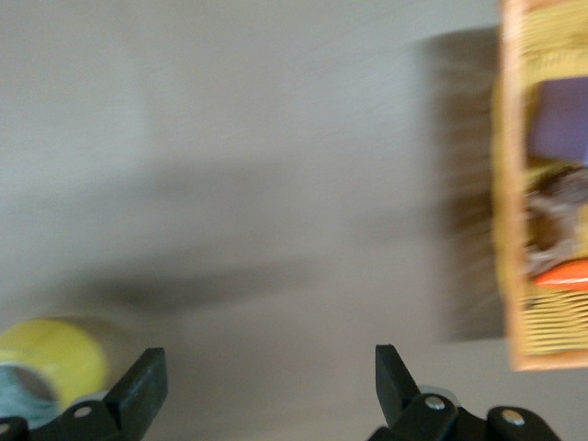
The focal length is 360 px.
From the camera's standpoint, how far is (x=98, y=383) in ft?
1.143

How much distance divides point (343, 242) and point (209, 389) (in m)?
0.200

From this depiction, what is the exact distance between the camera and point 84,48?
0.287 metres

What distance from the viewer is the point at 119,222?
318mm

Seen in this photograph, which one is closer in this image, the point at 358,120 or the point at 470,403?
the point at 358,120

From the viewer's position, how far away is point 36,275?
12.81 inches

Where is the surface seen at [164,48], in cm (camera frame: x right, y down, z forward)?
(-10.7, -14.2, 28.8)

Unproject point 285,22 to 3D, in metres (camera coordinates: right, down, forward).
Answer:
(-0.009, -0.162, 0.287)

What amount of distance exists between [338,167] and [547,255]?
0.195m

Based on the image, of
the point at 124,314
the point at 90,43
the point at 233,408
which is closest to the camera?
the point at 90,43

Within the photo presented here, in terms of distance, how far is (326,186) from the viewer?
315 mm

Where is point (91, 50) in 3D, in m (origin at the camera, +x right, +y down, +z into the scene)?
(-0.167, -0.140, 0.287)

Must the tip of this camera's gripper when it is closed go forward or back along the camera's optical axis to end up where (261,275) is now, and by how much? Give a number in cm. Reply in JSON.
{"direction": "forward", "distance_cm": 16.8}

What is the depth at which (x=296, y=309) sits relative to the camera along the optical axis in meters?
0.340

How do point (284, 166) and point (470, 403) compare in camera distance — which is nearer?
point (284, 166)

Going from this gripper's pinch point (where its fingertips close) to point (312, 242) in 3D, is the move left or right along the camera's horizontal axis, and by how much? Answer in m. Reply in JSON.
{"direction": "right", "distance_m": 0.026}

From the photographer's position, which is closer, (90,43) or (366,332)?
(90,43)

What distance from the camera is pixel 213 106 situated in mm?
299

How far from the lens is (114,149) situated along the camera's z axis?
30.4cm

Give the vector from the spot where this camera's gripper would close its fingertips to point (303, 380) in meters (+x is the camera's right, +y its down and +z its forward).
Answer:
(0.018, 0.100, 0.193)

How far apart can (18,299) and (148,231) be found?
142 mm

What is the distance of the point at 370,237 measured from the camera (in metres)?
0.325

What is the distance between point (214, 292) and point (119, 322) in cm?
9.6

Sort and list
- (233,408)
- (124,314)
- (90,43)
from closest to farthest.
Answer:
(90,43), (124,314), (233,408)

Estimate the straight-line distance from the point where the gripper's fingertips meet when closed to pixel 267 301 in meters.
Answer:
0.175

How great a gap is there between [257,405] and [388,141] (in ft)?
0.945

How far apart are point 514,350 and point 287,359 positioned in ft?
0.652
